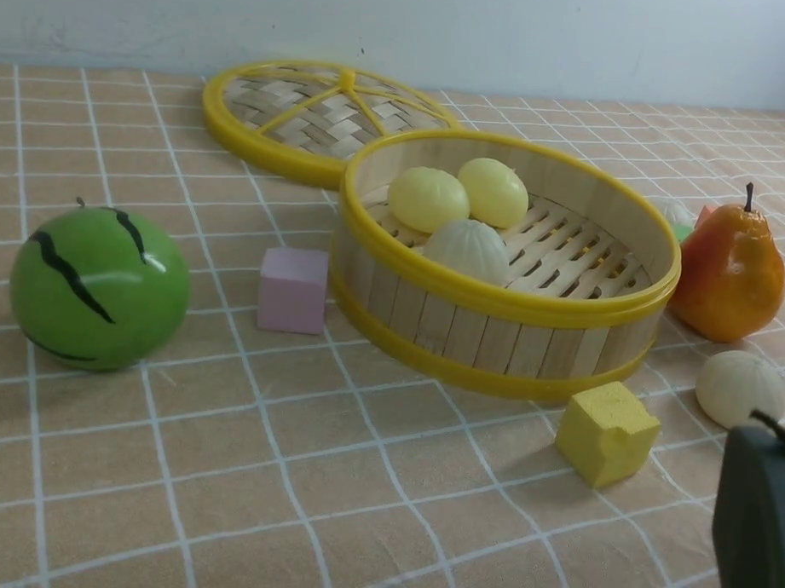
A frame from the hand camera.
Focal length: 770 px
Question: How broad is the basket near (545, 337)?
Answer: The real-world width of the basket near (545, 337) is close to 19.4 cm.

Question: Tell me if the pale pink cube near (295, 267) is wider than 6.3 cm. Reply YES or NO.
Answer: NO

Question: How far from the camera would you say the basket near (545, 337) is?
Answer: Measured from the camera, the basket near (545, 337) is 41.4 cm away.

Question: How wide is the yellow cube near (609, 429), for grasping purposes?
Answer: Side to side, the width of the yellow cube near (609, 429) is about 4.8 cm.

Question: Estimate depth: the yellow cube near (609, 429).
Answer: From where the picture was taken, the yellow cube near (609, 429) is about 38.0 cm away.

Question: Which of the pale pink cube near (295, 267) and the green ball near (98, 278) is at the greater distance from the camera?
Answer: Between the pale pink cube near (295, 267) and the green ball near (98, 278), the greater distance from the camera belongs to the pale pink cube.

